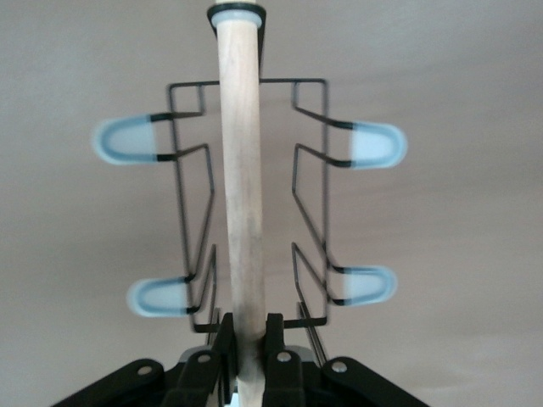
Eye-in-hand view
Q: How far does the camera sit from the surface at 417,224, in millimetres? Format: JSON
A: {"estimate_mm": 467}
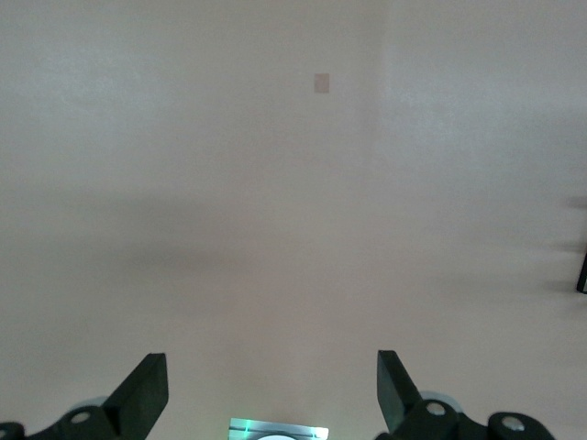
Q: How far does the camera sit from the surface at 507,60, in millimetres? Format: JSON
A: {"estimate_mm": 560}
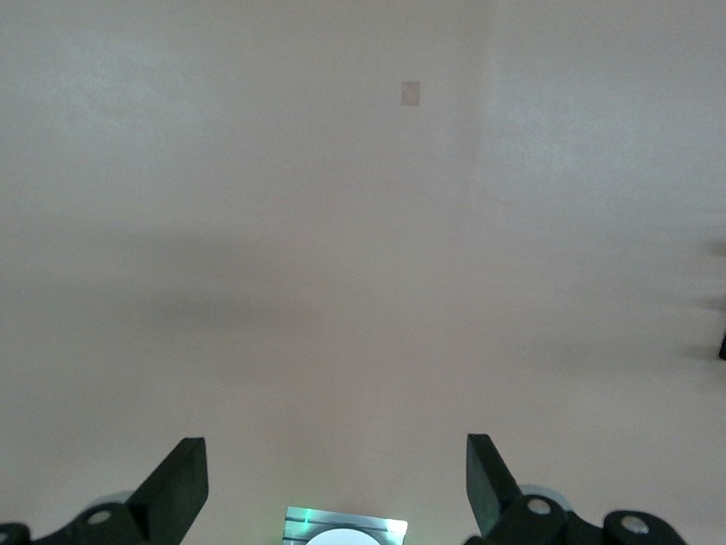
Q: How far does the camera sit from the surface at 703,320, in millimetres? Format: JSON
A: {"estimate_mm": 628}
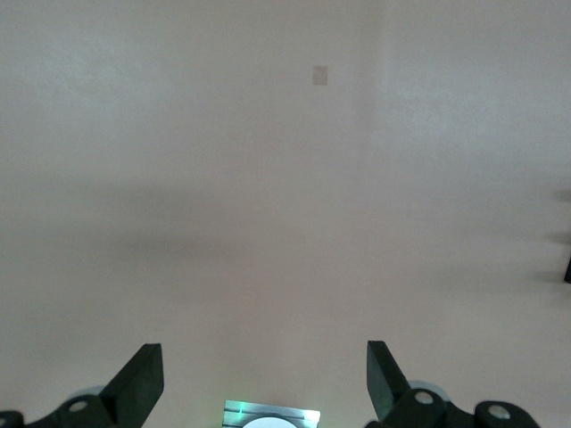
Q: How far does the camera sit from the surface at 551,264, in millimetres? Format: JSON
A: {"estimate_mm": 633}
